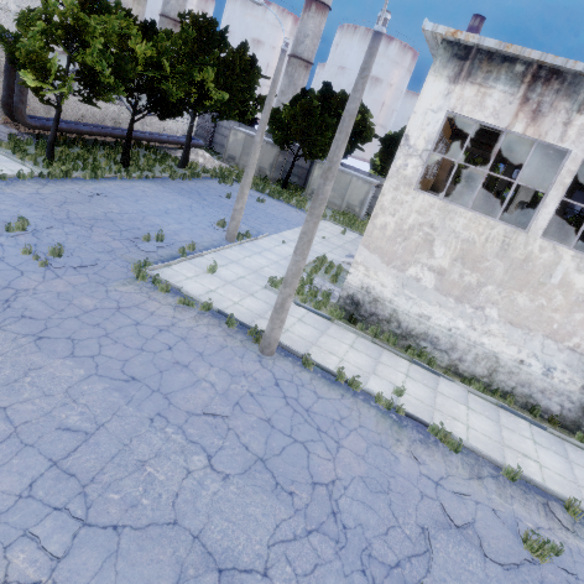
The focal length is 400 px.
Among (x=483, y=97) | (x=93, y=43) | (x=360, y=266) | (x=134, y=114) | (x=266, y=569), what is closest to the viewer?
(x=266, y=569)

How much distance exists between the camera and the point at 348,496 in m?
8.12

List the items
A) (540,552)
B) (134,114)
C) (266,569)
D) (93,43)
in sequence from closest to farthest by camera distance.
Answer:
(266,569) < (540,552) < (93,43) < (134,114)

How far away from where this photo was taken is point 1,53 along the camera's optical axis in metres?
21.3

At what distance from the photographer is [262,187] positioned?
31.3 metres

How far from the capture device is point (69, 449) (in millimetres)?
7219

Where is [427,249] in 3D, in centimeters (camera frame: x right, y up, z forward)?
(462, 148, 1316)

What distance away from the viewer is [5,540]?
229 inches

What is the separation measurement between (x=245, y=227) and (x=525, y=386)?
1482 centimetres

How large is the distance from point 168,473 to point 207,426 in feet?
4.32

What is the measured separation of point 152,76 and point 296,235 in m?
11.8

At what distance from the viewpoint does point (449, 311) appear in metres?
13.4

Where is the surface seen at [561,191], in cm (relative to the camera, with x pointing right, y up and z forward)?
(797, 300, 1114)

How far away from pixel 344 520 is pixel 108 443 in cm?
451

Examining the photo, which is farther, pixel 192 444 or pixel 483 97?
pixel 483 97

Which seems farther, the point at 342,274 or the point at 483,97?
the point at 342,274

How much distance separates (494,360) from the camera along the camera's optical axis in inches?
523

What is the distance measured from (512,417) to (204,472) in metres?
9.98

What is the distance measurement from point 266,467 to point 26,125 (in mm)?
23833

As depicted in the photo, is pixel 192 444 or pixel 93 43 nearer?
pixel 192 444

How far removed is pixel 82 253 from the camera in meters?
13.3

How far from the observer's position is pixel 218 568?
6.30 metres

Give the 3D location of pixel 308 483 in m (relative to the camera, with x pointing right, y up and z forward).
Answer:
(0.35, -3.70, 8.11)
